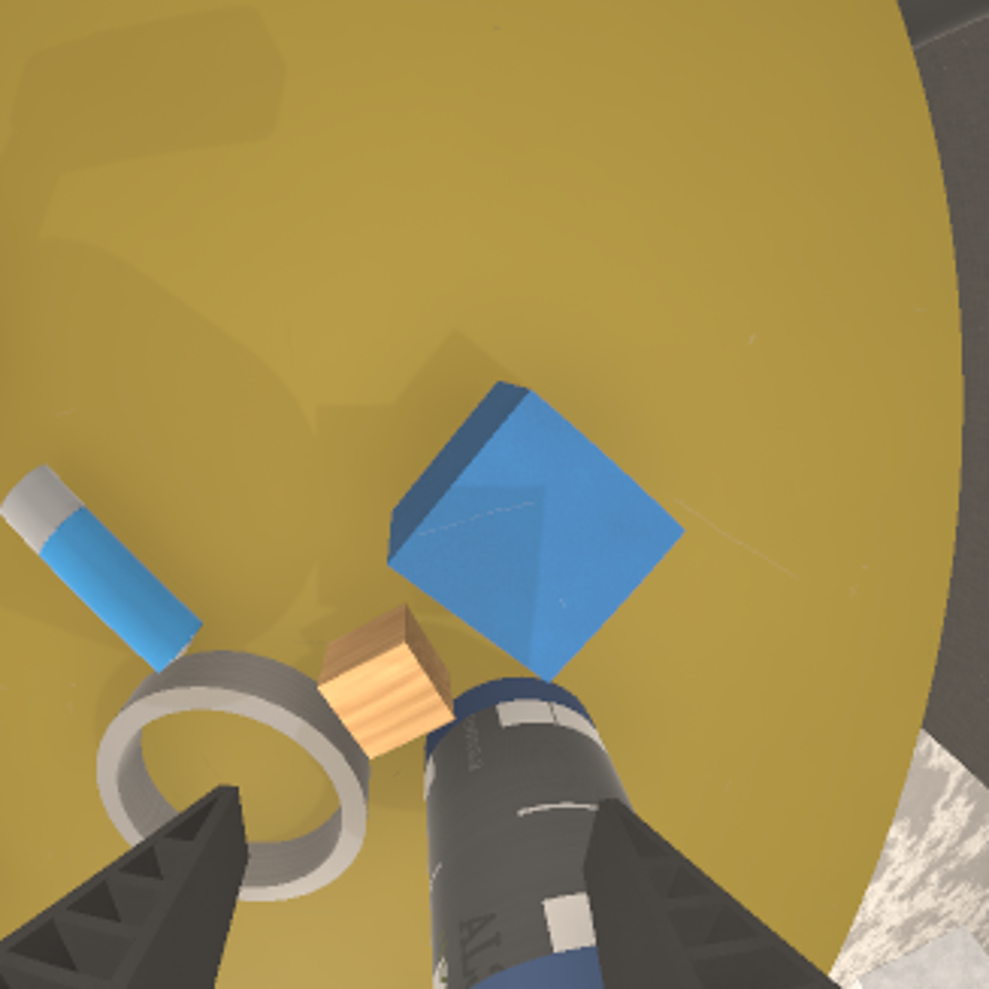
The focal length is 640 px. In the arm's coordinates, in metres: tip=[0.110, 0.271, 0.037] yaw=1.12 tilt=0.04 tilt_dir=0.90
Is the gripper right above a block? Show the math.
Block: at (385, 682)
Spot straight below the gripper: (413, 674)
Error right in the image: about -0.008 m
Error up in the image: about -0.003 m
Image right, in the arm's axes = (cos(yaw), sin(yaw)) = (cos(1.12), sin(1.12)) = (0.436, 0.900)
Image up, in the arm's axes = (-sin(yaw), cos(yaw)) = (-0.900, 0.436)
Move = error right * image right + error up * image up = -0.008 * (0.436, 0.900) + (-0.003) * (-0.900, 0.436) = (-0.001, -0.009) m
Target = tip + move = (0.110, 0.271) + (-0.001, -0.009) = (0.109, 0.262) m
Length of the move = sqrt((-0.001)^2 + (-0.009)^2) = 0.009 m
Lined up (within 0.02 m)? 0.009 < 0.02, so yes
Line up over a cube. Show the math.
Cube: at (527, 530)
Spot straight below the gripper: (413, 674)
Error right in the image: about 0.023 m
Error up in the image: about 0.047 m
Image right, in the arm's axes = (cos(yaw), sin(yaw)) = (cos(1.12), sin(1.12)) = (0.436, 0.900)
Image up, in the arm's axes = (-sin(yaw), cos(yaw)) = (-0.900, 0.436)
Move = error right * image right + error up * image up = 0.023 * (0.436, 0.900) + 0.047 * (-0.900, 0.436) = (-0.032, 0.041) m
Target = tip + move = (0.110, 0.271) + (-0.032, 0.041) = (0.078, 0.312) m
Length of the move = sqrt((-0.032)^2 + 0.041^2) = 0.052 m
Lined up already (within 0.02 m)? 0.052 >= 0.02, so no
